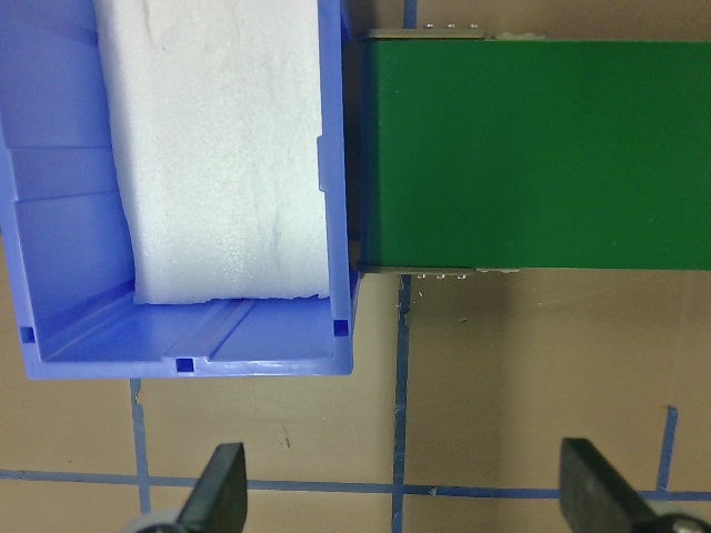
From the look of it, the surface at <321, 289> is 16.0 inches from the camera.
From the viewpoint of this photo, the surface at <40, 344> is 12.4 inches away.
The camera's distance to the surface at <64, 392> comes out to 18.6 inches.
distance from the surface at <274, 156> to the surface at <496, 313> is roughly 8.9 inches
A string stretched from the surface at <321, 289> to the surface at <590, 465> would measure 11.6 inches.
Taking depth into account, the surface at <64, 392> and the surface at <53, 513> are 5.2 inches apart.
